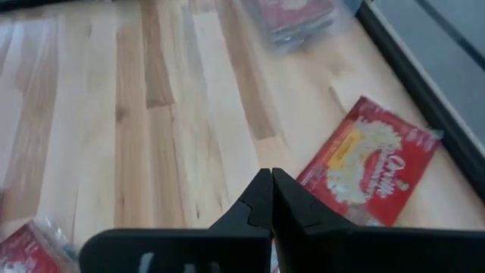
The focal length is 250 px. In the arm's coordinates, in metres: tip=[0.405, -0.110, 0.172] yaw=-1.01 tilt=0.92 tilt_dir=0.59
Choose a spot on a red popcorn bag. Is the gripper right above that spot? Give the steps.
Red popcorn bag: pixel (362, 174)
Spot straight below the gripper: (260, 244)
Error right in the picture ≈ 0.119 m
Error up in the picture ≈ 0.073 m
Picture right, in the arm's axes = (cos(yaw), sin(yaw)) = (cos(-1.01), sin(-1.01)) = (0.532, -0.847)
Picture up, in the arm's axes = (-sin(yaw), cos(yaw)) = (0.847, 0.532)
Move = error right * picture right + error up * picture up = 0.119 * (0.532, -0.847) + 0.073 * (0.847, 0.532) = (0.125, -0.062) m
New position = tip + move = (0.405, -0.110) + (0.125, -0.062) = (0.530, -0.172) m
Distance to move = sqrt(0.125^2 + (-0.062)^2) = 0.140 m
Lined up (within 0.02 m)? 0.140 >= 0.02, so no
